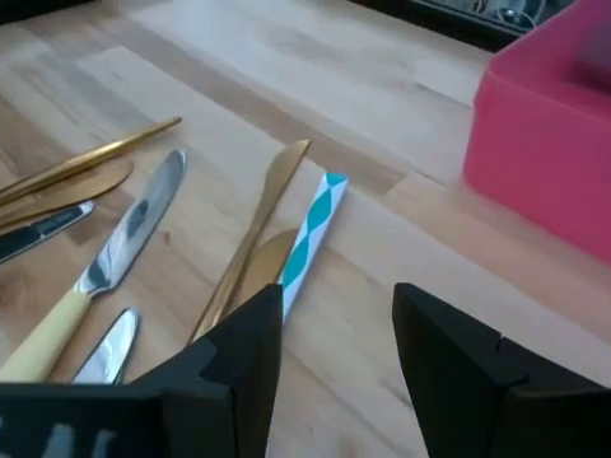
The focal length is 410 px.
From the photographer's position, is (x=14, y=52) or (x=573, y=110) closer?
(x=573, y=110)

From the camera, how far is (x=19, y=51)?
33.8 centimetres

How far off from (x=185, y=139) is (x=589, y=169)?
8.82 inches

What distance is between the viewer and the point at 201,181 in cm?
23.8

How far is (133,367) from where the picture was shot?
162mm

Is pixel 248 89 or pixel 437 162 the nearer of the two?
pixel 437 162

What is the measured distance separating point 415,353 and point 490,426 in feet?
0.091

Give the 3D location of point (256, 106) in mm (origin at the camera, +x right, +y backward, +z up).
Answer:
(-35, -296, 88)

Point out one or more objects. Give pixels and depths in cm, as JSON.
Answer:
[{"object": "blue-and-white striped handle", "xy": [308, 243], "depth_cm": 19.6}, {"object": "yellow handle", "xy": [51, 333], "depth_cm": 16.4}]

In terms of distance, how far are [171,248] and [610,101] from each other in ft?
0.695

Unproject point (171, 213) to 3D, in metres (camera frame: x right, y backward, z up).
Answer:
(-0.072, -0.221, 0.009)

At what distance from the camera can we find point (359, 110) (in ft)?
0.975

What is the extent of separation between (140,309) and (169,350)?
2.5cm

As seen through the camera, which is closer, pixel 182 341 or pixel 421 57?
pixel 182 341

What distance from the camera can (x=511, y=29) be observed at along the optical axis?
0.359 m

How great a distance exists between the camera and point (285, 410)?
0.506 ft

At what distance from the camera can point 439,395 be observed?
0.077 m

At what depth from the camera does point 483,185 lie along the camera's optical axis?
0.241 metres
